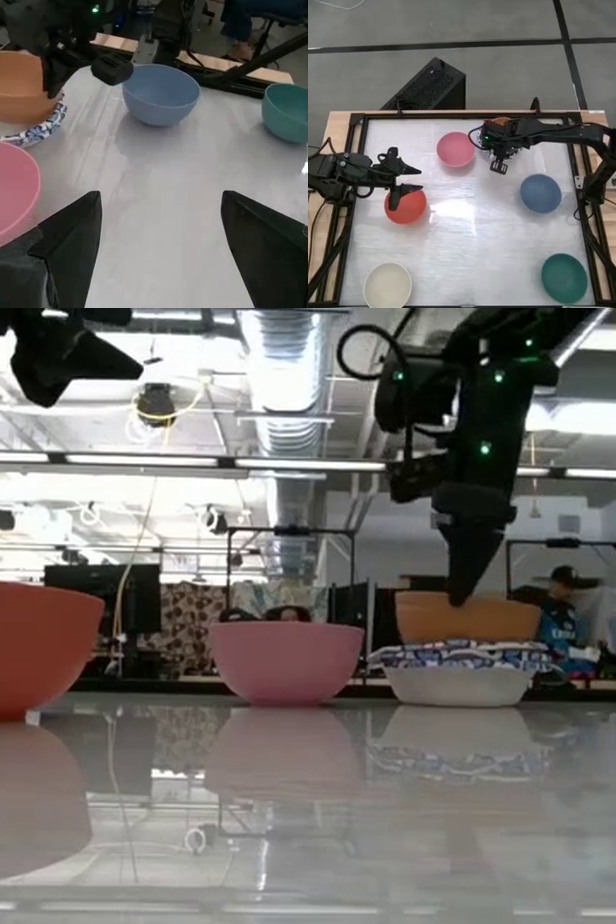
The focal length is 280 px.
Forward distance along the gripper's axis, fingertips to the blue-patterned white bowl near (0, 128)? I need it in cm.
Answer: 35.4 cm.
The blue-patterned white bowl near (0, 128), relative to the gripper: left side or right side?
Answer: Left.
